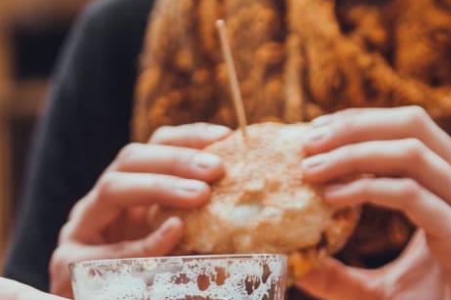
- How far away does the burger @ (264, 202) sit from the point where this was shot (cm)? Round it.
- ~76 cm.
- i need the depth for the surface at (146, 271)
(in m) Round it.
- ~0.65 m.
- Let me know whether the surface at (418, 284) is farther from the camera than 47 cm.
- Yes.
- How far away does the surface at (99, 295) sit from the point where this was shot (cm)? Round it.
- ~66 cm.
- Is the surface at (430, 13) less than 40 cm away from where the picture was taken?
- No.
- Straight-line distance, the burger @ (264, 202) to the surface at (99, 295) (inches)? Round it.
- ~5 in.
